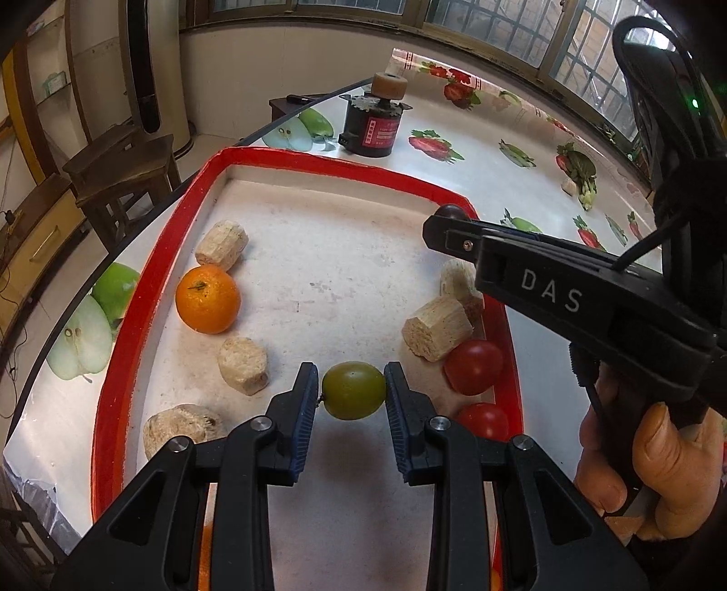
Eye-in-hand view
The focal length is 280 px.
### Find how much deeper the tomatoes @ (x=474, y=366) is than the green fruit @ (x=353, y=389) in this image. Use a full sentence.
From the camera, the tomatoes @ (x=474, y=366) are more distant than the green fruit @ (x=353, y=389) by 2.8 centimeters.

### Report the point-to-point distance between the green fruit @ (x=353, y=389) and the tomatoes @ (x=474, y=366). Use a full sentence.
The green fruit @ (x=353, y=389) and the tomatoes @ (x=474, y=366) sit about 7.0 centimeters from each other.

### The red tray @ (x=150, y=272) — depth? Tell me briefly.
The depth of the red tray @ (x=150, y=272) is 12.1 centimeters.

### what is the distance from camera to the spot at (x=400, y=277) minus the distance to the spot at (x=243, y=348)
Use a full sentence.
How much farther the spot at (x=400, y=277) is than the spot at (x=243, y=348) from the camera: 6.2 centimeters.

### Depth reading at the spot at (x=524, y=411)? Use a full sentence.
The estimated depth of the spot at (x=524, y=411) from the camera is 15.2 centimeters.

